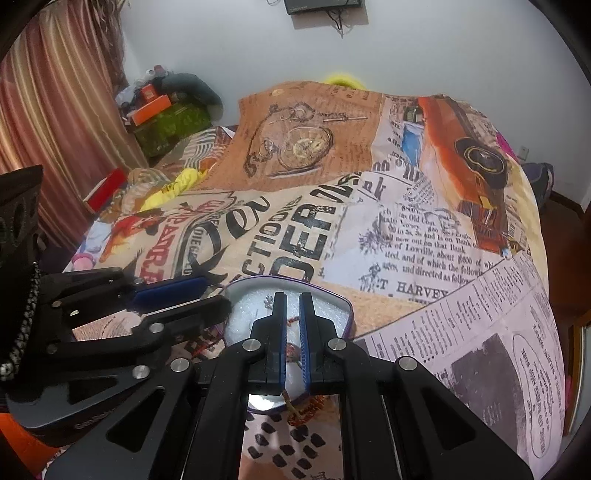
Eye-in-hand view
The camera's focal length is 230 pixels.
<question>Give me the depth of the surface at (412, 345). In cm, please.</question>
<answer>~13.7 cm.</answer>
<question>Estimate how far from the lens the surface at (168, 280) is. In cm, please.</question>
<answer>~13.2 cm.</answer>
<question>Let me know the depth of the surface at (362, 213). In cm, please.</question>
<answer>~22.2 cm.</answer>
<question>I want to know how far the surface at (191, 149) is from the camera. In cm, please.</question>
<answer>~94.3 cm.</answer>
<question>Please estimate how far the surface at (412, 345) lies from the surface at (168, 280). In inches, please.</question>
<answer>~6.9 in.</answer>
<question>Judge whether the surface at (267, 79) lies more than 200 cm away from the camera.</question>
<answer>Nope.</answer>
